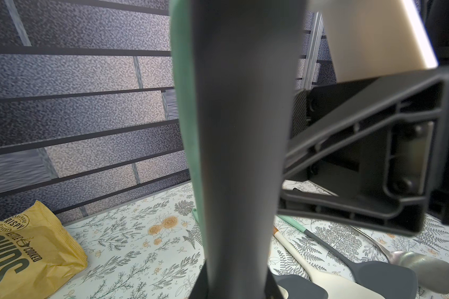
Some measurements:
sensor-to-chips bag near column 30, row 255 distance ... 0.324 m
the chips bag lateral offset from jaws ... 0.367 m left
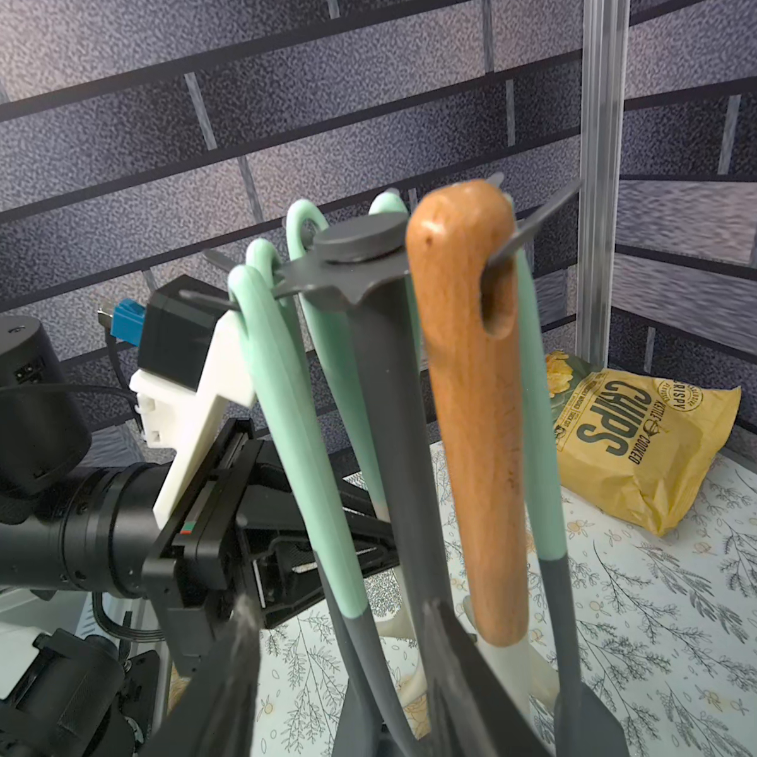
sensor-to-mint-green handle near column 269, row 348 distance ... 0.106 m
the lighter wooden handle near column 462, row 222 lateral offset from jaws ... 0.022 m right
